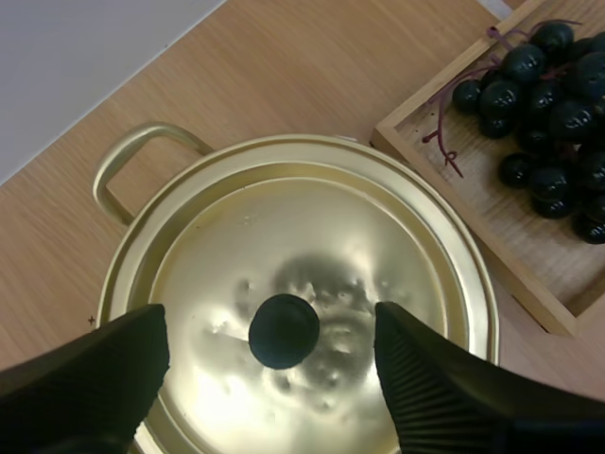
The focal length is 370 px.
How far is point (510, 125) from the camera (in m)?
0.210
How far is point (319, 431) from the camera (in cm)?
15.1
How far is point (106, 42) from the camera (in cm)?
26.0
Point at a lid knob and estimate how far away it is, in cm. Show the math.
Position in the image: (284, 330)
Endpoints: (253, 319), (314, 346)
Apparent span = √((314 − 253)² + (346 − 319)²) = 67 px
Actual span ≈ 2.6 cm
Distance from the camera = focal length × actual span ÷ apparent span = 370 × 2.6 ÷ 67 = 14.4 cm
